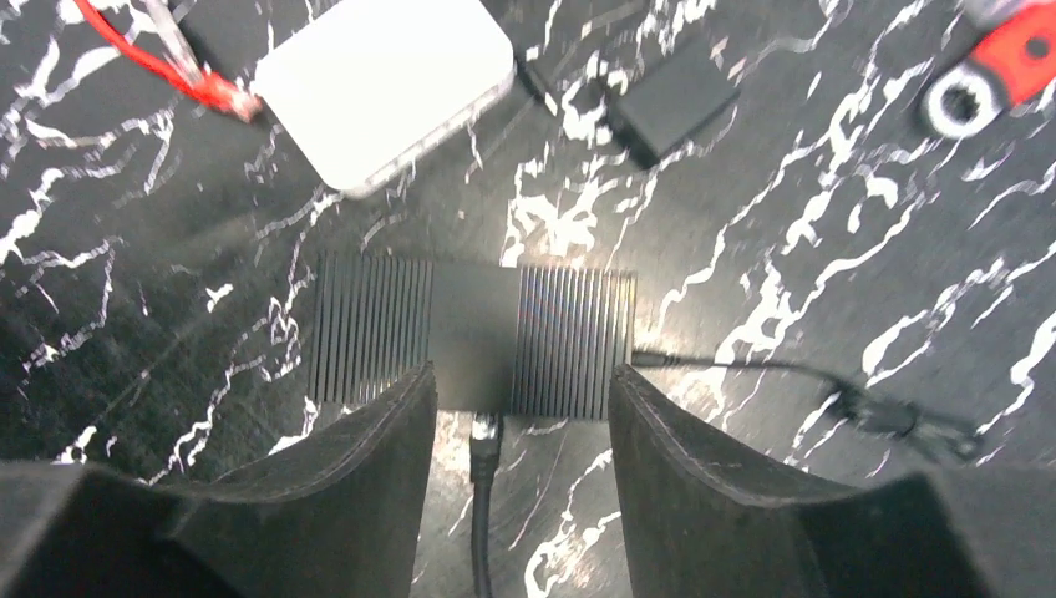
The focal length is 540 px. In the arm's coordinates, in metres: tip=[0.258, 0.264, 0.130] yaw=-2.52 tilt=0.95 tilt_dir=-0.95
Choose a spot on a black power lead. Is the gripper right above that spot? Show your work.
Black power lead: at (944, 436)
Going straight down, the gripper lands at: (510, 359)
Error right in the picture ≈ 0.210 m
Error up in the picture ≈ -0.040 m
Picture right, in the arm's axes = (cos(yaw), sin(yaw)) = (cos(-2.52), sin(-2.52)) = (-0.813, -0.582)
Picture up, in the arm's axes = (-sin(yaw), cos(yaw)) = (0.582, -0.813)
Move = error right * picture right + error up * picture up = 0.210 * (-0.813, -0.582) + (-0.040) * (0.582, -0.813) = (-0.194, -0.090) m
New position = tip + move = (0.258, 0.264) + (-0.194, -0.090) = (0.064, 0.174) m
Length of the move = sqrt((-0.194)^2 + (-0.090)^2) = 0.214 m
Lined up (within 0.02 m)? 0.214 >= 0.02, so no
